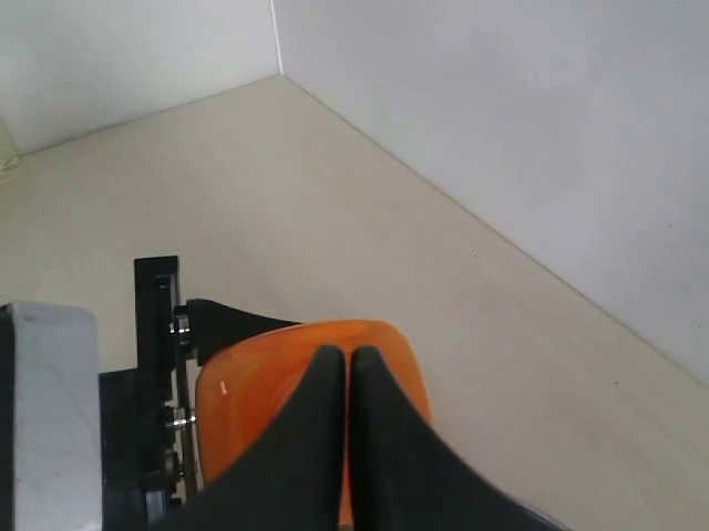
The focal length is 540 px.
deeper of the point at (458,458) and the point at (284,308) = the point at (284,308)
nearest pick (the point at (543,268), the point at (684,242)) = the point at (684,242)
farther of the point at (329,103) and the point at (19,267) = the point at (329,103)
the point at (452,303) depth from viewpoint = 0.491 m
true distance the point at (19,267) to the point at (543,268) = 0.512 m
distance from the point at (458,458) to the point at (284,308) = 0.427 m
